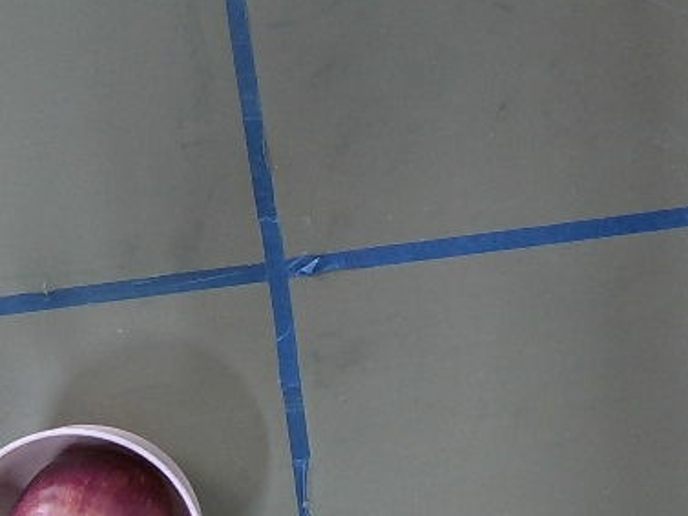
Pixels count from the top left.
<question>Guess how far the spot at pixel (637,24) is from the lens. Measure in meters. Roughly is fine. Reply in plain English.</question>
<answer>The depth of the spot at pixel (637,24) is 0.42 m.</answer>
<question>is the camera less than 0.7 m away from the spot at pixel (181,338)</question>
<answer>Yes.</answer>
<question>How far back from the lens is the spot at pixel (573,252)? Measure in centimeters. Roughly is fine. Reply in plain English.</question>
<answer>The range from the camera to the spot at pixel (573,252) is 43 cm.</answer>
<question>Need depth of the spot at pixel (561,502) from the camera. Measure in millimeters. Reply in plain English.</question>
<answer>Relative to the camera, the spot at pixel (561,502) sits at a depth of 437 mm.</answer>
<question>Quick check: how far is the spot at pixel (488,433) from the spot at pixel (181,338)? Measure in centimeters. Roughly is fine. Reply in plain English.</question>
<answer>As the crow flies, the spot at pixel (488,433) to the spot at pixel (181,338) is 17 cm.</answer>
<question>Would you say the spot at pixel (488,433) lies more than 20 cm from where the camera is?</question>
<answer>Yes.</answer>
